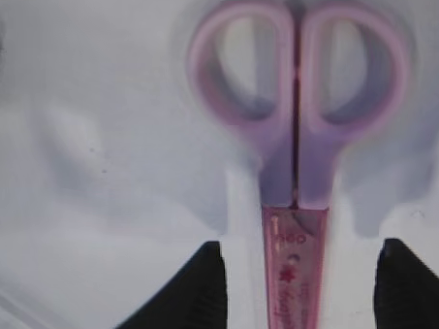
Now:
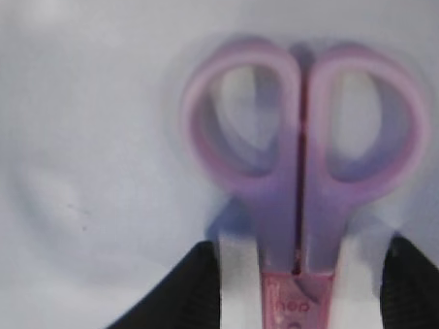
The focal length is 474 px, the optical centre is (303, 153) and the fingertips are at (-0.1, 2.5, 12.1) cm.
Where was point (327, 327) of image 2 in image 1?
[322, 257]
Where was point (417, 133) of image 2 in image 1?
[399, 77]
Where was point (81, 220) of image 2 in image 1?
[102, 164]
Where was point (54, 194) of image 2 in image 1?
[76, 136]
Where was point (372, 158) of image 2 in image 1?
[359, 101]
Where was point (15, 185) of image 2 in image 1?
[40, 127]
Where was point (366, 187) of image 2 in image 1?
[354, 128]
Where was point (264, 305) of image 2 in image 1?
[265, 237]
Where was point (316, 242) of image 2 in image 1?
[310, 180]
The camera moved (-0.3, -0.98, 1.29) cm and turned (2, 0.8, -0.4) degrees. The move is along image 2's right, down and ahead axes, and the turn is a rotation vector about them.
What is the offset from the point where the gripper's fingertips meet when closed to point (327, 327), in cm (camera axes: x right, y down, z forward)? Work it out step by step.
Same point in image 1: (322, 257)
Lens distortion: small
Corrected for the turn = (322, 257) rotated by (-2, -0.8, 0.4) degrees = (315, 275)
Parallax in y = 275 - 327 = -52 px
Pixels from centre = 275 - 153 = 122 px
Depth = (focal length * move down - pixels from centre * move ahead) / parallax = (474 * (-0.98) - 122 * 1.29) / (-52) = (-464.52 - 157.38) / (-52) = -621.9 / (-52) = 12.0 cm
Right of the camera = (x - centre x) * depth / focal length = (327 - 303) * 12.0 / 474 = 0.6 cm
Down from the camera = (y - centre y) * depth / focal length = (327 - 153) * 12.0 / 474 = 4.4 cm
Offset = (right, down, depth) - fingertips = (0.6, 4.4, 12.0) - (-0.1, 2.5, 12.1) = (0.7, 1.9, -0.1) cm
Would closing now pinch that exact spot? maybe
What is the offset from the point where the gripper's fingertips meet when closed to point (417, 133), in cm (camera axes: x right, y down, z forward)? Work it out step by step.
Same point in image 1: (399, 77)
Lens distortion: small
Corrected for the turn = (399, 77) rotated by (-2, -0.8, 0.4) degrees = (392, 95)
Parallax in y = 95 - 133 = -38 px
Pixels from centre = 95 - 153 = -58 px
Depth = (focal length * move down - pixels from centre * move ahead) / parallax = (474 * (-0.98) - (-58) * 1.29) / (-38) = (-464.52 - (-74.82)) / (-38) = -389.7 / (-38) = 10.3 cm
Right of the camera = (x - centre x) * depth / focal length = (417 - 303) * 10.3 / 474 = 2.5 cm
Down from the camera = (y - centre y) * depth / focal length = (133 - 153) * 10.3 / 474 = -0.4 cm
Offset = (right, down, depth) - fingertips = (2.5, -0.4, 10.3) - (-0.1, 2.5, 12.1) = (2.6, -2.9, -1.8) cm
Would closing now pinch that exact spot? no
